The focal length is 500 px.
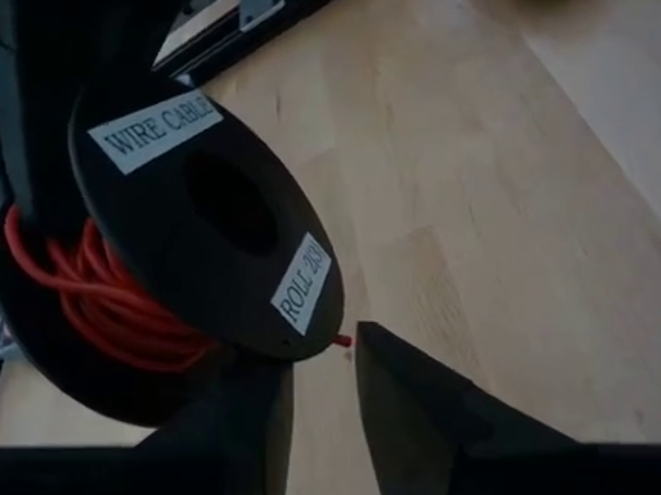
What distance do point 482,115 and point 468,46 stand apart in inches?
2.71

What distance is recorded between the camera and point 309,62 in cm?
43.4

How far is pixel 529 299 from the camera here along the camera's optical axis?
0.226 metres

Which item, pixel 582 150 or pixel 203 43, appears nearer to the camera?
pixel 582 150

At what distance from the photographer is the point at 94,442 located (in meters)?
0.306

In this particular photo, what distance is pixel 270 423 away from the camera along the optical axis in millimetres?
64

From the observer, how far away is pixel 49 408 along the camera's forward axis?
1.141 feet

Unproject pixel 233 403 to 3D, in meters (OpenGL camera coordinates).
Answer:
(-0.013, -0.021, -0.067)

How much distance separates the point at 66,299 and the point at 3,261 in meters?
0.017

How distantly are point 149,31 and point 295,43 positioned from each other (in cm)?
36.4

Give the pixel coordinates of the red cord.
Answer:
(97, 291)

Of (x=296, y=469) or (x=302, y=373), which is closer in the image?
(x=296, y=469)

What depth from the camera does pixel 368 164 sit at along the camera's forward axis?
12.79 inches

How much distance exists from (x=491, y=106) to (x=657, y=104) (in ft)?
0.264

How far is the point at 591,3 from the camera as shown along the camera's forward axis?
30.8cm

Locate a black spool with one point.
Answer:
(204, 241)

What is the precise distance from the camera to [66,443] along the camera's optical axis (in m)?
0.332

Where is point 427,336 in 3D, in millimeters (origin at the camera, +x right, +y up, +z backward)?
(45, -42, -239)

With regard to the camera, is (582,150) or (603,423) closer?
(603,423)
